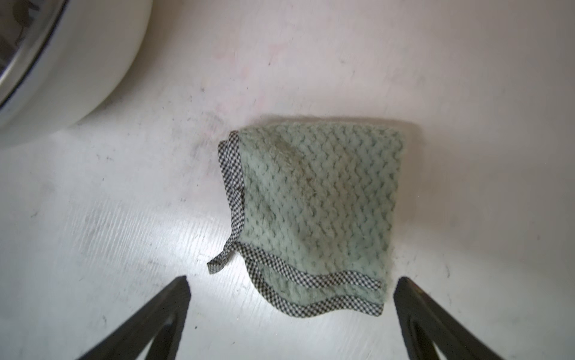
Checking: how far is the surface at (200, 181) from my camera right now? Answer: 17.6 cm
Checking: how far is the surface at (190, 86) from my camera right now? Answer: 17.6 cm
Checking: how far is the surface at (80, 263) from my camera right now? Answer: 19.9 cm
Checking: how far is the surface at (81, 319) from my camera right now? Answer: 20.0 cm
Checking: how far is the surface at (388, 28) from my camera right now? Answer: 15.0 cm
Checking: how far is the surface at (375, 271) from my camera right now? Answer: 14.4 cm
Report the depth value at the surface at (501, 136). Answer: 14.0 cm
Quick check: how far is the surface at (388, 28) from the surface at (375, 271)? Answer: 16.6 cm
